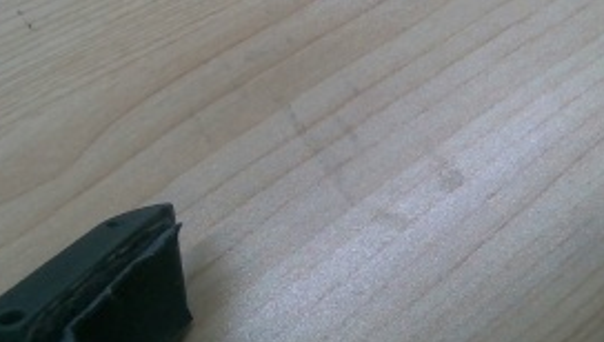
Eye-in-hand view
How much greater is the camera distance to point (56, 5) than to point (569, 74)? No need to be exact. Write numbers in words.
three centimetres

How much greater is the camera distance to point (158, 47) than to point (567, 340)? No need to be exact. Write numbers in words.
four centimetres

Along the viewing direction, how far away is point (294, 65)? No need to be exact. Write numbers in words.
twelve centimetres

